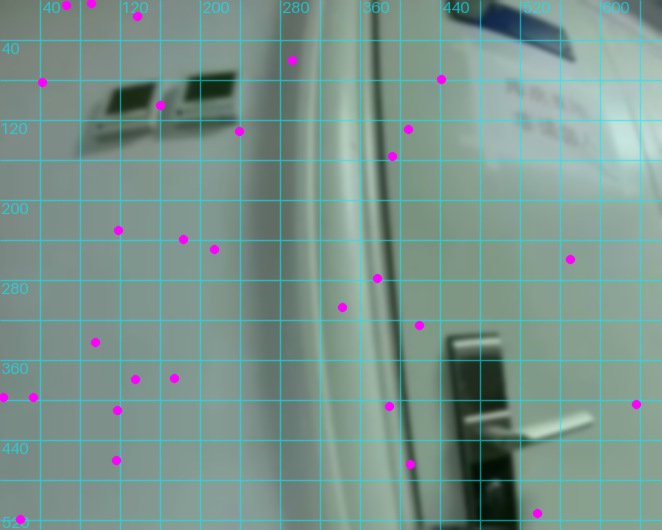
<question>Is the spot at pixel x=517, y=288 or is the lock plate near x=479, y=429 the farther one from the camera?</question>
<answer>The spot at pixel x=517, y=288</answer>
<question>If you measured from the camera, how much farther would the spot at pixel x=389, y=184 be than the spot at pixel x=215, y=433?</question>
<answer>Approximately 9.5 centimetres</answer>
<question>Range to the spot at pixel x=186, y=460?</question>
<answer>Approximately 32.2 centimetres</answer>
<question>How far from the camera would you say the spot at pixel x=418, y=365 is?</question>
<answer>Approximately 35.2 centimetres</answer>
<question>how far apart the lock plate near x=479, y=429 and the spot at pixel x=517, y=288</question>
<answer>Approximately 19.1 centimetres</answer>
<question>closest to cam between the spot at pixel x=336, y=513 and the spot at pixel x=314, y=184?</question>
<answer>The spot at pixel x=336, y=513</answer>
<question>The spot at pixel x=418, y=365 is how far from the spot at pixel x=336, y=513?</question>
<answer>Approximately 18.4 centimetres</answer>
